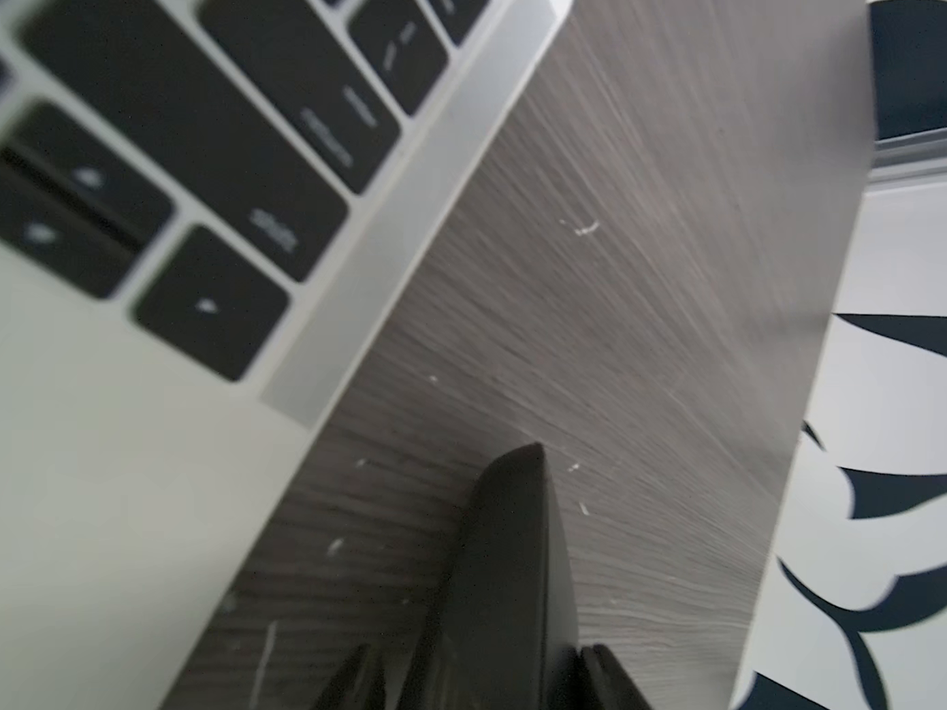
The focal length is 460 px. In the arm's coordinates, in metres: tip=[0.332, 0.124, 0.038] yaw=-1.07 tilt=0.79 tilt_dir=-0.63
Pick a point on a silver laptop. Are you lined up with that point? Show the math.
Silver laptop: pixel (161, 182)
Going straight down, the gripper lands at: (491, 666)
Offset right in the image ≈ -0.048 m
Offset up in the image ≈ 0.083 m
Image right, in the arm's axes = (cos(yaw), sin(yaw)) = (cos(-1.07), sin(-1.07)) = (0.480, -0.877)
Image up, in the arm's axes = (-sin(yaw), cos(yaw)) = (0.877, 0.480)
Move = offset right × image right + offset up × image up = -0.048 × (0.480, -0.877) + 0.083 × (0.877, 0.480) = (0.050, 0.082) m
New position = tip + move = (0.332, 0.124) + (0.050, 0.082) = (0.382, 0.206) m
Length of the move = √(0.050² + 0.082²) = 0.096 m
Lined up (within 0.02 m)? 0.096 ≥ 0.02, so no
